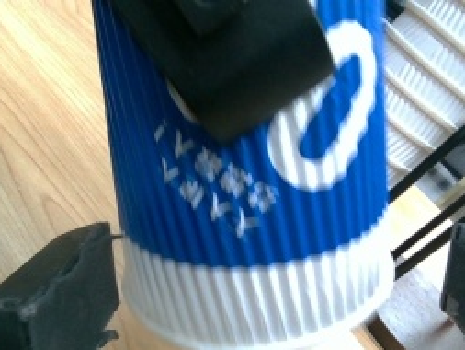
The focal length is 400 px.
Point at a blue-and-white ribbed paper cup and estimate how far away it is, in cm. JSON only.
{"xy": [260, 271], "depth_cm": 7.2}
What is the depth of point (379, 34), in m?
0.075
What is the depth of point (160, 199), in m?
0.071
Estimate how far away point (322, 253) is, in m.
0.073
